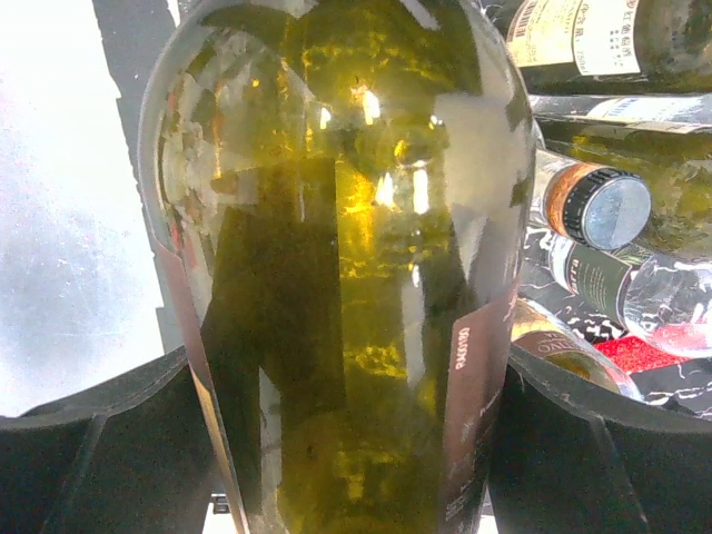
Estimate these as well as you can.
[request] Would the centre of the photo get closer to the black cap located at column 609, row 203 if the black cap located at column 609, row 203 were nudged slightly rightward?
[reply] no
[request] If the image were rotated a full 360 degrees, which side would the black cap located at column 609, row 203 be on, left or right?
[reply] right
